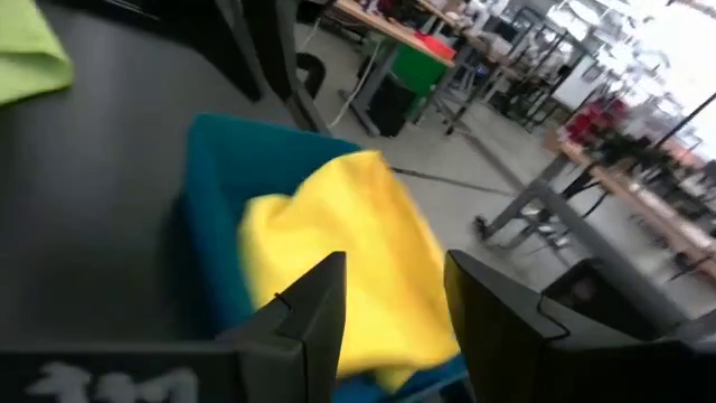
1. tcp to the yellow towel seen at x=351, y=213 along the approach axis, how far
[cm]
20.2 centimetres
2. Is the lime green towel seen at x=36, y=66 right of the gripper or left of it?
left
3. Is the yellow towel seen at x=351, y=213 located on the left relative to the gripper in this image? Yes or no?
yes
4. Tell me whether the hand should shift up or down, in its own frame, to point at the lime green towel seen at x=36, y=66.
up
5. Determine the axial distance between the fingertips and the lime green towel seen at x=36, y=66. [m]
0.232 metres
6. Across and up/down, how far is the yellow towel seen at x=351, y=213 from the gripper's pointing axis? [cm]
1.9 centimetres left, then 6.6 centimetres down
